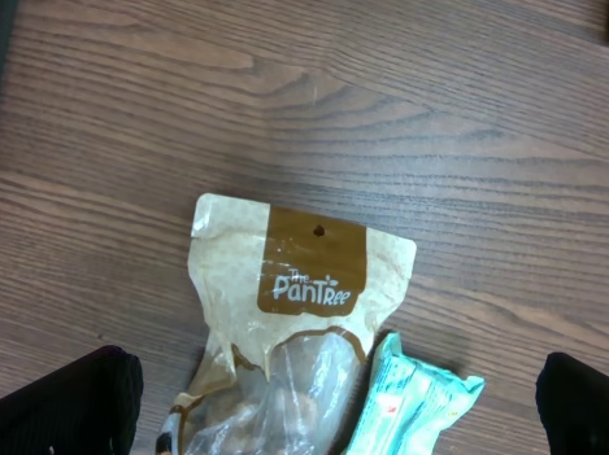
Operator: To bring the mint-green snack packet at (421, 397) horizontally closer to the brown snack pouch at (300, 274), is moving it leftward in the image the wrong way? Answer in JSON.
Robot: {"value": "no"}
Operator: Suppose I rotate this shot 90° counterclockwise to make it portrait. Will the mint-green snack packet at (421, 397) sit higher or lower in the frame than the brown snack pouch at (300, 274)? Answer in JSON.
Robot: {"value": "higher"}
